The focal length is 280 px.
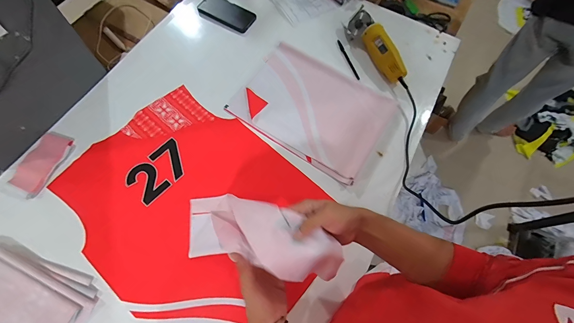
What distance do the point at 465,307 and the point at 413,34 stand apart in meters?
0.828

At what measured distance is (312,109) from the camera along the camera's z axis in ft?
2.267

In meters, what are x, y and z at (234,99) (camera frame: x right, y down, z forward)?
(-0.135, -0.160, 0.720)

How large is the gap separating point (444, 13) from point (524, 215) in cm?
109.7

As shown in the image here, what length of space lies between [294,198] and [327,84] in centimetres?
30.8

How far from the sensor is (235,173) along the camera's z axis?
659 mm

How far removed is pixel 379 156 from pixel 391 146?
0.040 meters

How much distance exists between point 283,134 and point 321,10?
0.451 metres

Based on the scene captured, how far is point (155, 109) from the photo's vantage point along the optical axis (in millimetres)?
699

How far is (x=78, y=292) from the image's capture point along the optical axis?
52.3 centimetres

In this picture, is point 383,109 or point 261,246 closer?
point 261,246

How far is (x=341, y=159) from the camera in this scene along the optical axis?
0.660m

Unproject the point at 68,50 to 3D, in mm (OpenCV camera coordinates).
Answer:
(-464, -235, 594)

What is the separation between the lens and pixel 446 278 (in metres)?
0.416

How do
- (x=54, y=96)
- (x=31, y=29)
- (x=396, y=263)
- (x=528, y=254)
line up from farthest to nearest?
(x=528, y=254)
(x=54, y=96)
(x=31, y=29)
(x=396, y=263)

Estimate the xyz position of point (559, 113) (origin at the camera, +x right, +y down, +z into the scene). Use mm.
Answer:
(1465, -258, 1506)

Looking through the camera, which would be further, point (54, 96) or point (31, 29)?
point (54, 96)

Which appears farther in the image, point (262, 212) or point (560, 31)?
point (560, 31)

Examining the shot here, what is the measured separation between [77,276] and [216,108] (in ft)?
1.494

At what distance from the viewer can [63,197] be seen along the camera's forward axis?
0.591m

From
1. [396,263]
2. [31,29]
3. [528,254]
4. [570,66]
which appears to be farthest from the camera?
[528,254]

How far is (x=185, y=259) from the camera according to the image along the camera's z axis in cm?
58.6

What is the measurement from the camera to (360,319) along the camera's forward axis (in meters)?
0.418
